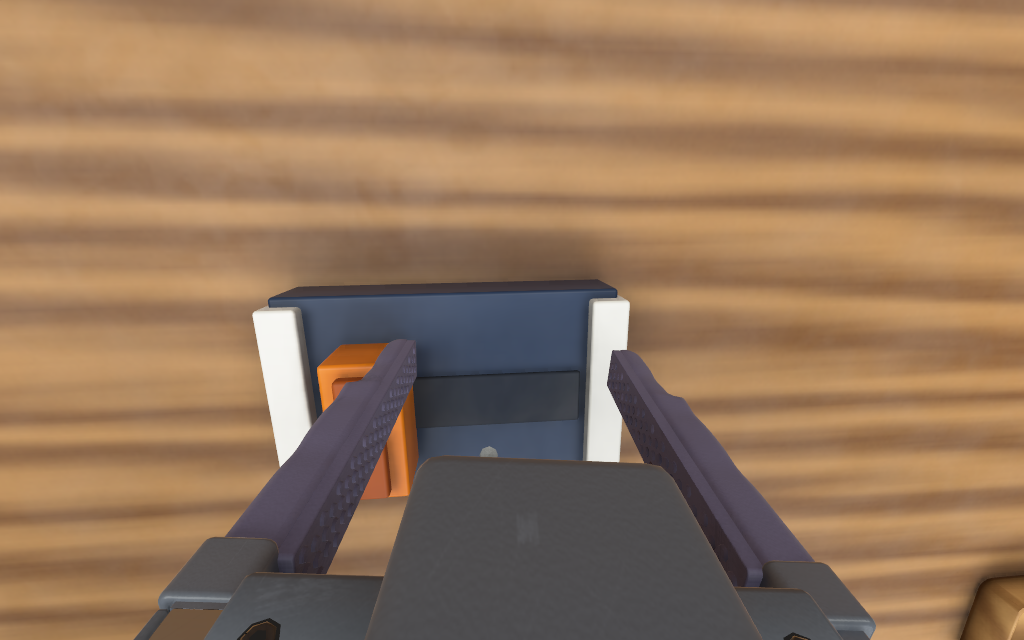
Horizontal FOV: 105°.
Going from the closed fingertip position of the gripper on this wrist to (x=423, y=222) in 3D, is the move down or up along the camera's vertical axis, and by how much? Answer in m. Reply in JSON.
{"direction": "up", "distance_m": 0.074}

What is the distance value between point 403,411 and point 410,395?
20 millimetres

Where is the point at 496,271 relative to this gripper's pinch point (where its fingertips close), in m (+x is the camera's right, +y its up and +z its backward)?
(-0.010, 0.047, -0.072)

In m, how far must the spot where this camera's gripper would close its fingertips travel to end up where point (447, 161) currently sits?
0.125

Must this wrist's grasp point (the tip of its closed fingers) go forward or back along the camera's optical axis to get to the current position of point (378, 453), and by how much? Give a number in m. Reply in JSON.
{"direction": "back", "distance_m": 0.050}

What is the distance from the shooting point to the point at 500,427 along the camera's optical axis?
0.744ft

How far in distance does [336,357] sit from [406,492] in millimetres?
74

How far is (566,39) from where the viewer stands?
211mm

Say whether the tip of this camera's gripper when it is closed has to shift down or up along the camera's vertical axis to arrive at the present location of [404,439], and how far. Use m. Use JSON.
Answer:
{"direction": "down", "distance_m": 0.038}

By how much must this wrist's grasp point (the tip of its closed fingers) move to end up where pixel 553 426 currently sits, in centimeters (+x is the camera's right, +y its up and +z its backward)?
(2.3, -4.3, -6.2)

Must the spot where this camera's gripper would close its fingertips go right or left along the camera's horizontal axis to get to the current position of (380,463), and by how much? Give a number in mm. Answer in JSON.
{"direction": "left", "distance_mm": 61}

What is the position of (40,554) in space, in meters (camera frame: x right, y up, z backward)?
(-0.307, -0.153, -0.260)

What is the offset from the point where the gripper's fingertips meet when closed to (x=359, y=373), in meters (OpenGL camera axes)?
(-0.069, -0.006, -0.010)

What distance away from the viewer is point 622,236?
241mm

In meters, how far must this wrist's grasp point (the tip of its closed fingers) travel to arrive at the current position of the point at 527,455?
0.090

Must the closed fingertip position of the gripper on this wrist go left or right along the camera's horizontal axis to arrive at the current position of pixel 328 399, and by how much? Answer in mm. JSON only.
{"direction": "left", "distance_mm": 83}

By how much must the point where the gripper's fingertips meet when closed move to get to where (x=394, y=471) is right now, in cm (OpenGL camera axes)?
(-5.7, -5.5, -2.3)

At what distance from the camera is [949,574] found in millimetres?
338

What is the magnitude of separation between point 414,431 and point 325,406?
0.167ft

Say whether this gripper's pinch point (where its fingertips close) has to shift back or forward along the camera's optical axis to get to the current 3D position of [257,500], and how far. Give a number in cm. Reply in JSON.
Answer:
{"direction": "back", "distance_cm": 8.7}
